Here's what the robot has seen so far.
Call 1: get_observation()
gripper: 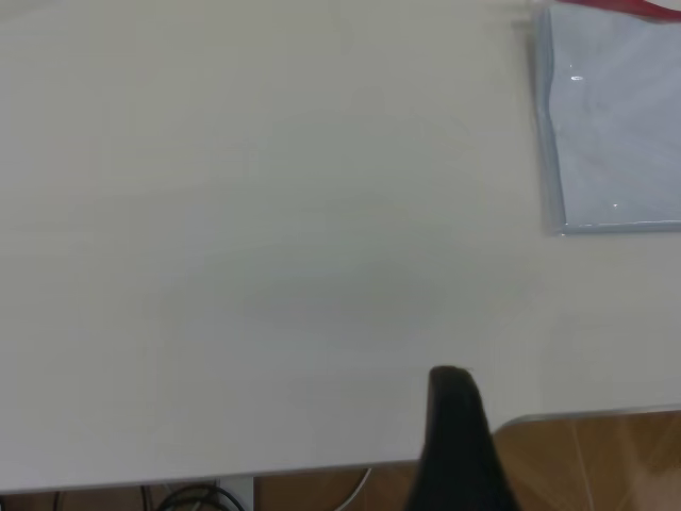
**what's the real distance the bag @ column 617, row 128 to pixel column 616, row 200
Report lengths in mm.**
69 mm or so.

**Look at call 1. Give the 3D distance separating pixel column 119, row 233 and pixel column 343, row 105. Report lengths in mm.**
Approximately 219 mm.

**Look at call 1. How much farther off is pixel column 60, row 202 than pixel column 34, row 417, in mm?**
74 mm farther.

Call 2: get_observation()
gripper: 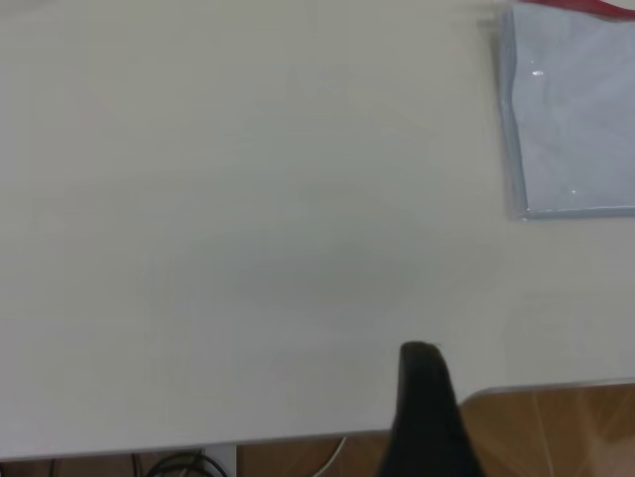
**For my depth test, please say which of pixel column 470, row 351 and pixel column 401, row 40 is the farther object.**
My answer is pixel column 401, row 40.

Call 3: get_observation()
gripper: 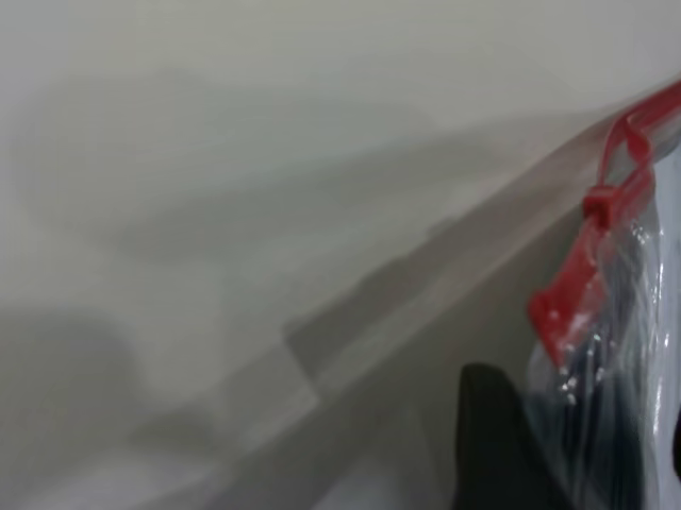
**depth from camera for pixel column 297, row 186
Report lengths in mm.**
154 mm from the camera.

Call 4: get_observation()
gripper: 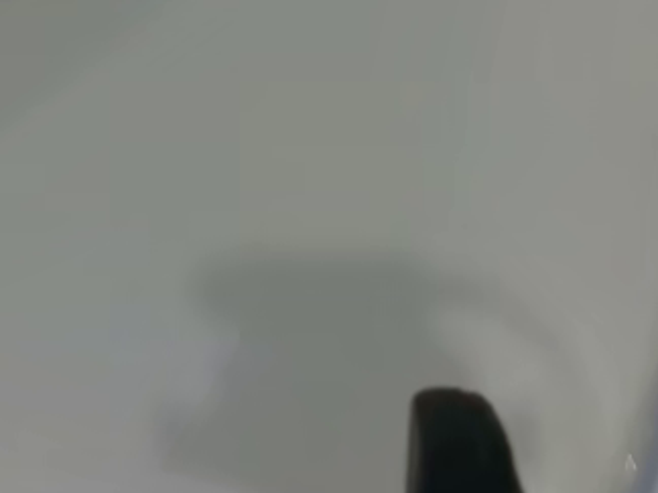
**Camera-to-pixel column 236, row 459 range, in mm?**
Pixel column 236, row 459 sits about 578 mm away.

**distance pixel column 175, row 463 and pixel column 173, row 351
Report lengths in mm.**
roughly 51 mm

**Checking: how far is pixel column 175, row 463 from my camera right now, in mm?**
That's 579 mm.

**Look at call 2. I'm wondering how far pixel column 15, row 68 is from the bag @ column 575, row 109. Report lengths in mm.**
It's about 533 mm.

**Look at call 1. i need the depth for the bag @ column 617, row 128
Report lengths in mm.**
Depth: 558 mm.

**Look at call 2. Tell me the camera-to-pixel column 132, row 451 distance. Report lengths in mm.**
It's about 442 mm away.

